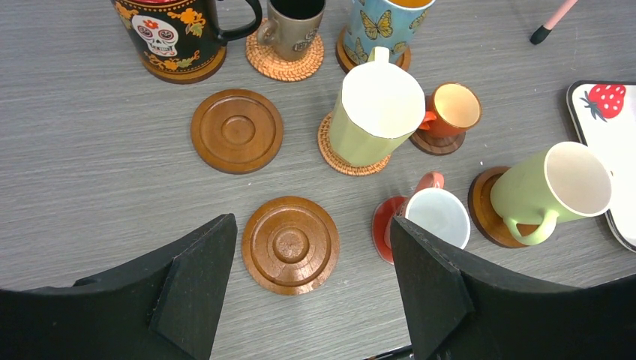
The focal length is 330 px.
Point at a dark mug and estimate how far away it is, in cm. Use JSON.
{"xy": [179, 39], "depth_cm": 34.1}
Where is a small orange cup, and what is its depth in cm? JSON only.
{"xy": [454, 115], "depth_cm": 38.6}
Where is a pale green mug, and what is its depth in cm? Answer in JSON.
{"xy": [539, 194], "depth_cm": 33.3}
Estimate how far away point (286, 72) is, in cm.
43.0
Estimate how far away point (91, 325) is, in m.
0.055
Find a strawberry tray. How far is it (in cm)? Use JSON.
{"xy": [601, 100], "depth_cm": 51.1}
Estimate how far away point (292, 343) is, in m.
0.341
